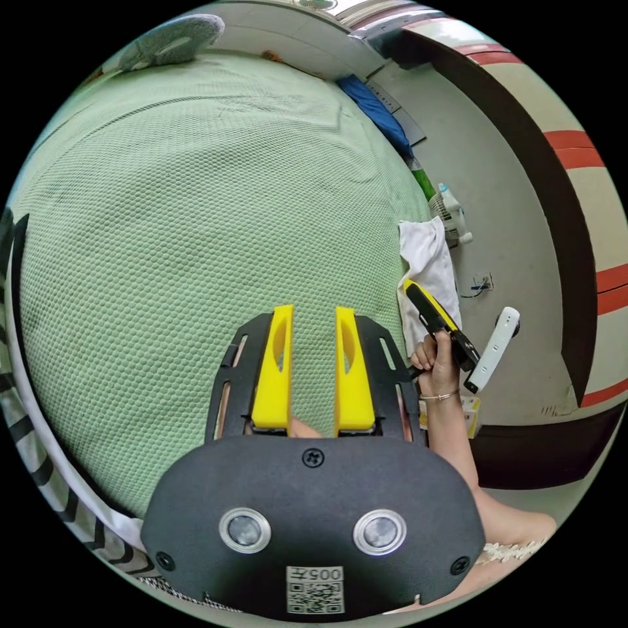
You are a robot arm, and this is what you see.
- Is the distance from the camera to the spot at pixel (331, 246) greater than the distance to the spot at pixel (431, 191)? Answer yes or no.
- No.
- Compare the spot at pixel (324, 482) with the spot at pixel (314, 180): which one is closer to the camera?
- The spot at pixel (324, 482).
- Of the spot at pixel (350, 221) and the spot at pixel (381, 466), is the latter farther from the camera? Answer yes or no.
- No.
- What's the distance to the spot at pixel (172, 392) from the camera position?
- About 13.5 cm.
